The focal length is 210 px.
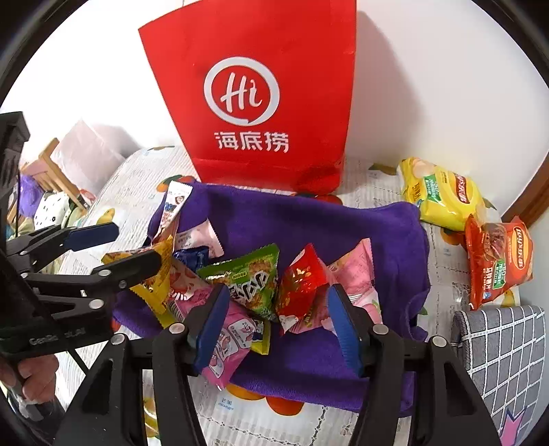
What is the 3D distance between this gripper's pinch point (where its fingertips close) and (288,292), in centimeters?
4.3

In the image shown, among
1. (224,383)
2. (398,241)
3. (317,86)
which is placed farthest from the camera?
(398,241)

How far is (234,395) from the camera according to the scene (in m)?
0.166

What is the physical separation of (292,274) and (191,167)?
0.301 m

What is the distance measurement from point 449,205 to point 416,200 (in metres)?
0.059

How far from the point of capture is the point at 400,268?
0.700 ft

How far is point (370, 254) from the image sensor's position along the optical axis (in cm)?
19.6

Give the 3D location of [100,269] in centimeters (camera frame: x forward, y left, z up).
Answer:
(8.8, 10.2, -2.0)

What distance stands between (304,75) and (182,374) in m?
0.222

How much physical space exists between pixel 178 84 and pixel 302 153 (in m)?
0.172

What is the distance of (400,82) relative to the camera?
8.03 inches

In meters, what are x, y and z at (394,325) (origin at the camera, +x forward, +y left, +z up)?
(0.178, -0.117, -0.093)

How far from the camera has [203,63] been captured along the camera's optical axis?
15.2 centimetres

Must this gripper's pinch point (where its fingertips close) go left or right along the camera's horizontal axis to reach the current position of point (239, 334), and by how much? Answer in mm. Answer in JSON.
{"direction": "left", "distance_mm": 33}

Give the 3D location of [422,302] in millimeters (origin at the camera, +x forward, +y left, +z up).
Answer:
(170, -145, -69)

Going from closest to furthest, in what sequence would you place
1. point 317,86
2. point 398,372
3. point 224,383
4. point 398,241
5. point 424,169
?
point 398,372
point 224,383
point 317,86
point 398,241
point 424,169

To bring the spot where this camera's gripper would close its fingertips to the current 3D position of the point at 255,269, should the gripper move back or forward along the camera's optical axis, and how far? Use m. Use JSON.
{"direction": "forward", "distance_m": 0.040}

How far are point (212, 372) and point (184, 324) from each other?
8.7 cm

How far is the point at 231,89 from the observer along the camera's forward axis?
17.7 centimetres

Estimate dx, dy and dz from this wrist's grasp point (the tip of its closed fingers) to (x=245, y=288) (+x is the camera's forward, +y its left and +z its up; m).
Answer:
(0.040, 0.028, -0.009)

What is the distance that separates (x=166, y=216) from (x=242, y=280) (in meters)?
0.129

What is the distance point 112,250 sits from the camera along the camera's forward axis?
0.272 m

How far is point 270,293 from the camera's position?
179 millimetres

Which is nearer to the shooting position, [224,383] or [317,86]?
[224,383]

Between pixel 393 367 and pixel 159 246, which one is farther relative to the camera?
pixel 159 246

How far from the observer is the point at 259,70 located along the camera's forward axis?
155mm

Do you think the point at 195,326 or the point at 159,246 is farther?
the point at 159,246
